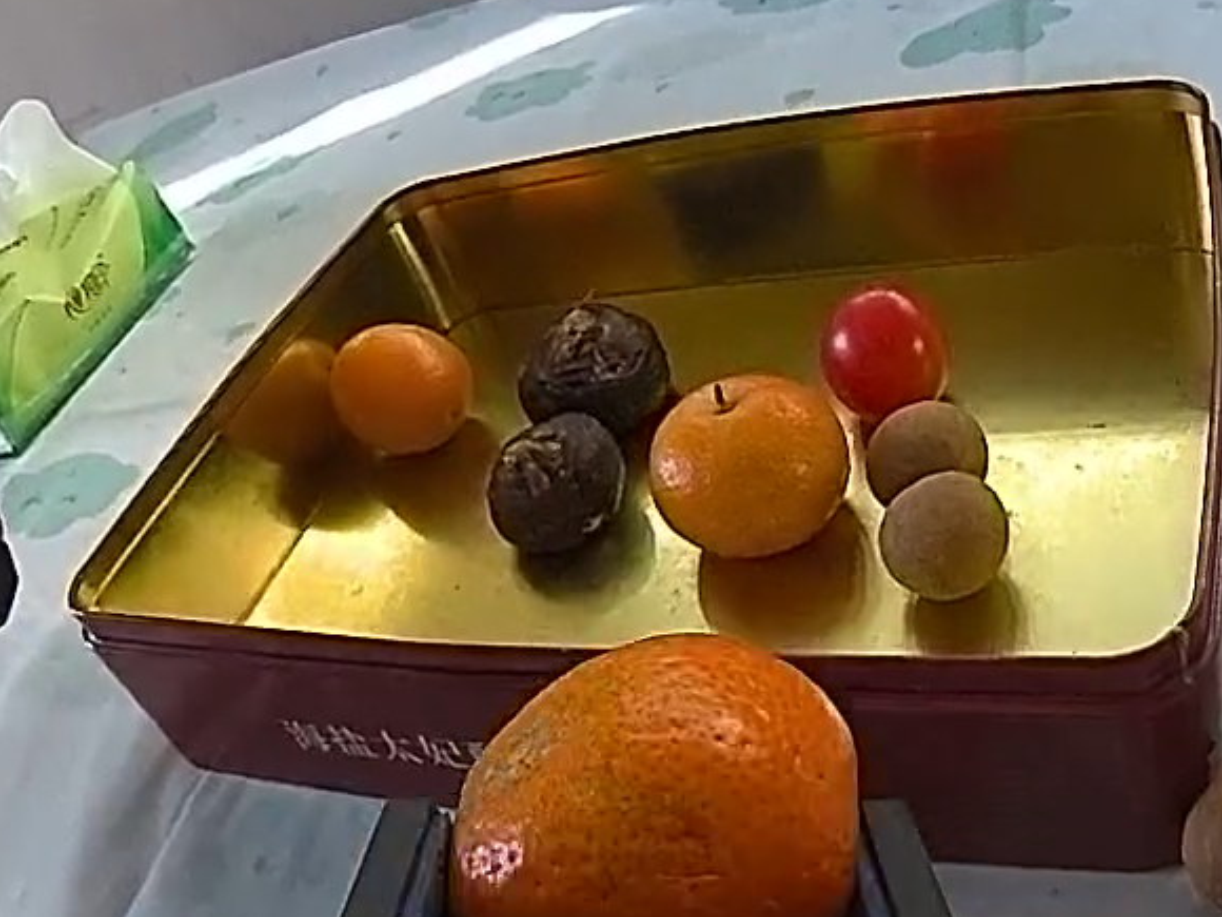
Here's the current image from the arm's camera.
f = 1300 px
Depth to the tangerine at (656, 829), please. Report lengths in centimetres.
about 10.3 centimetres
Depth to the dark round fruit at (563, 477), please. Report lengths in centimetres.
about 29.4 centimetres
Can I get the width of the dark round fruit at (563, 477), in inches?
about 1.3 inches
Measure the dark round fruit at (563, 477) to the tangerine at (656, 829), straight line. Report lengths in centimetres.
about 19.5 centimetres
